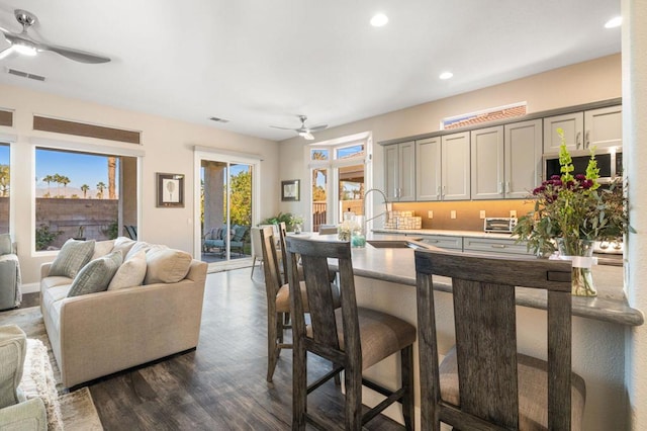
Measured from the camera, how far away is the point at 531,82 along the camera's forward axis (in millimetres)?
4117

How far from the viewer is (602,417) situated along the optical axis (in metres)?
1.15

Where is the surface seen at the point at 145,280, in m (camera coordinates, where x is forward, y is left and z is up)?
(2.65, 1.54, -0.56)

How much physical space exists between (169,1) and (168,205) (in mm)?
4197

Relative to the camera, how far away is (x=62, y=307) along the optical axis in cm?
212

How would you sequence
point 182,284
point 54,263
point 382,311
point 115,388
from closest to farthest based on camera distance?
point 382,311 < point 115,388 < point 182,284 < point 54,263

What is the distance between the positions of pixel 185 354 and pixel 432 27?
12.6ft

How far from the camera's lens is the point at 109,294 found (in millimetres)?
2312

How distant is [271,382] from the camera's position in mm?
2256

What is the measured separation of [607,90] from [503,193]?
157 centimetres

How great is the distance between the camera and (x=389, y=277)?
1447 millimetres

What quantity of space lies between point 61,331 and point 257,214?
18.2ft

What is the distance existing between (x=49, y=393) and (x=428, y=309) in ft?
4.40

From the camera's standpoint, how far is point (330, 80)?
430cm

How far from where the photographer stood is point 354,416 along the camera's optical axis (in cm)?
135

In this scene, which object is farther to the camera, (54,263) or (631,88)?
(54,263)

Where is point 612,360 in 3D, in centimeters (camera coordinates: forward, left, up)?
(112, -105, -53)

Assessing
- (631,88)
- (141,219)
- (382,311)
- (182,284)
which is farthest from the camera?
(141,219)

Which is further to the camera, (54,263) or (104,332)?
(54,263)

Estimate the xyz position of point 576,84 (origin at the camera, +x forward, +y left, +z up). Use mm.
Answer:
(3785, -3113, 1609)

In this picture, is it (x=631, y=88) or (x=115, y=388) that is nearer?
(x=631, y=88)

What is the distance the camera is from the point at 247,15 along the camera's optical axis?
286 cm

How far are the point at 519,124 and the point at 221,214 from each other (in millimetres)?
5851
